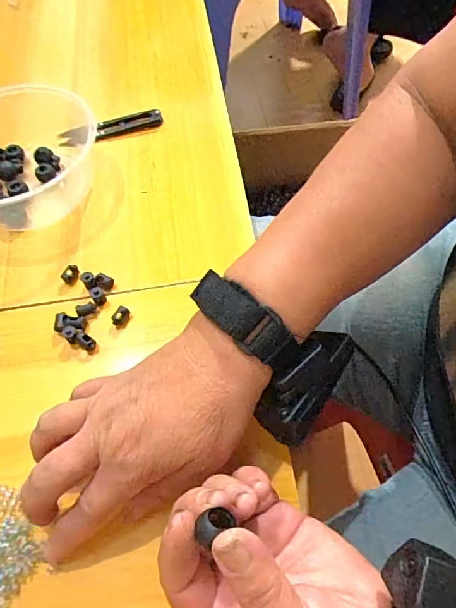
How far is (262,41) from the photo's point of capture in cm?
142.3

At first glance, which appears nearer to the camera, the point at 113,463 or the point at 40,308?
the point at 113,463

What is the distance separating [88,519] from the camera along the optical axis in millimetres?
237

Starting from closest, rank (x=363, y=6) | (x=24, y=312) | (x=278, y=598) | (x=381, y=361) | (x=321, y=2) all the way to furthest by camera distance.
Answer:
1. (x=278, y=598)
2. (x=24, y=312)
3. (x=381, y=361)
4. (x=363, y=6)
5. (x=321, y=2)

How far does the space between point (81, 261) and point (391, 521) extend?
0.315 meters

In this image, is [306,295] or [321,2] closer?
[306,295]

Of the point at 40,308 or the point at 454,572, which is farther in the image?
the point at 40,308

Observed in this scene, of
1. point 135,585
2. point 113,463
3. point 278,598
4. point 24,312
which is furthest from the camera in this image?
point 24,312

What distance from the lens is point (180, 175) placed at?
409 mm

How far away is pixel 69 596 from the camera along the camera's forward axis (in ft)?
0.822

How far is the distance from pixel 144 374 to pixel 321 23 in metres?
1.618

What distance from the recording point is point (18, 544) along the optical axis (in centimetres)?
26.1

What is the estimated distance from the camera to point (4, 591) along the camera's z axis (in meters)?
0.250

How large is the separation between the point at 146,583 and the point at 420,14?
4.163ft

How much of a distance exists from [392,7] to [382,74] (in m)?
0.242

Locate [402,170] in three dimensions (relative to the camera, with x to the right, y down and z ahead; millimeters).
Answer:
(93, -71, 240)

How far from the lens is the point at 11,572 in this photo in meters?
0.253

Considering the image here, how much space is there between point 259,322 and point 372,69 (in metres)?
1.217

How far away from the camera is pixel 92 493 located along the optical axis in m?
0.235

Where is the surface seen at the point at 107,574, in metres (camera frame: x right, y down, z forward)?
(-0.068, 0.154, 0.255)

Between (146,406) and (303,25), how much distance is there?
1.575m

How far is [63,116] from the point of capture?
42.3 cm

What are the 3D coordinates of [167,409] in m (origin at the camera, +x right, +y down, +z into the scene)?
(-0.031, 0.054, 0.227)
